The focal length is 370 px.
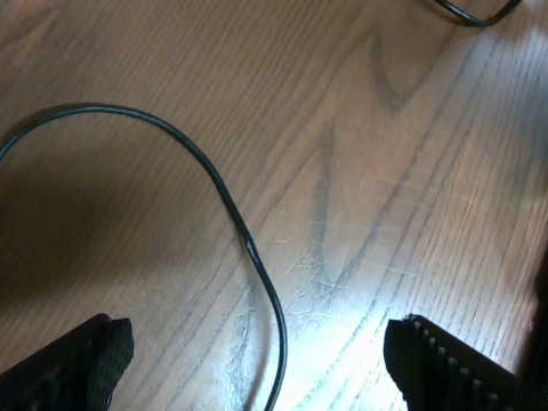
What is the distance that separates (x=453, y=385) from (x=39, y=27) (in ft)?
0.867

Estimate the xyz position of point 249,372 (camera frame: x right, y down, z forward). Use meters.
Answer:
(-0.015, 0.099, 0.219)

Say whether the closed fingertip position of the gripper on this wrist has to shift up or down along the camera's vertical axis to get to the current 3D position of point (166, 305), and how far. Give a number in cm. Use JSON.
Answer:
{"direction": "down", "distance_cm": 2.4}

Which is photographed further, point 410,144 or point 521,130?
point 521,130

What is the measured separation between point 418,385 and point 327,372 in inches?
6.13

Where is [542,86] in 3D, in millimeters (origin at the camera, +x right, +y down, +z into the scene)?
(219, -97, 308)

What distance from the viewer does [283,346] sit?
0.736ft

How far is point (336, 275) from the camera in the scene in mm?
241

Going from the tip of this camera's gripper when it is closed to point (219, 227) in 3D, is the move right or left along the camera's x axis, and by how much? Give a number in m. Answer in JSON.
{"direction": "left", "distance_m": 0.029}

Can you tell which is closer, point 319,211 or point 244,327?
point 244,327

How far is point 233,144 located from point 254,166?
0.062 ft

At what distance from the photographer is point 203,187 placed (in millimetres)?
226

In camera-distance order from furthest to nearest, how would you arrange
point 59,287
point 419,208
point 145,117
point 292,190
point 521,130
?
point 521,130 → point 419,208 → point 292,190 → point 145,117 → point 59,287

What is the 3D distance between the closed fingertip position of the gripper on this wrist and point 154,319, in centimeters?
13.4

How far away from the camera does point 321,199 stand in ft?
0.803

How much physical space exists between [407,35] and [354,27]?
0.140 ft

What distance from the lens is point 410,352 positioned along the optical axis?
9.2 centimetres

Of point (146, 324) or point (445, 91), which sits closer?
point (146, 324)

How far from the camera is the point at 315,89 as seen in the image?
10.01 inches

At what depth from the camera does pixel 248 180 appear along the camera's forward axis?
234 mm

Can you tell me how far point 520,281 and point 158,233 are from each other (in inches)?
10.22

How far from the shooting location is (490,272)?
0.891ft

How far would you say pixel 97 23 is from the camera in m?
0.222

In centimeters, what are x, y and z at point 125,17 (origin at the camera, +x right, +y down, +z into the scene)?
(-9.3, -11.7, 22.7)

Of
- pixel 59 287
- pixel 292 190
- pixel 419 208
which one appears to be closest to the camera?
pixel 59 287

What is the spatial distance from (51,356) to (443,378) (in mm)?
78

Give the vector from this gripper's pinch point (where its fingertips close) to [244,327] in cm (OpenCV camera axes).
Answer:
(-1.3, 3.9, 12.7)
